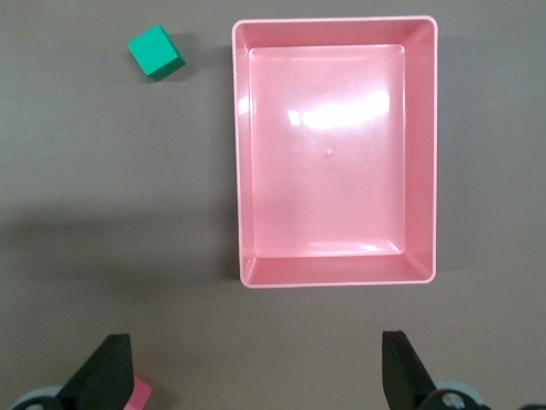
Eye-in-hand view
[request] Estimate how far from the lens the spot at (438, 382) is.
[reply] 65.0cm.
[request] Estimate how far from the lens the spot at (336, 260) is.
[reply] 60.3cm.
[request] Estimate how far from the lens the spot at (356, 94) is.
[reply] 58.8cm.
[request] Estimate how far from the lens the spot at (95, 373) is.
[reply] 12.6cm.
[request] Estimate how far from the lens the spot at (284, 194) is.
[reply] 61.3cm.
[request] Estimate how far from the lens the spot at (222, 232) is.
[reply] 62.4cm.
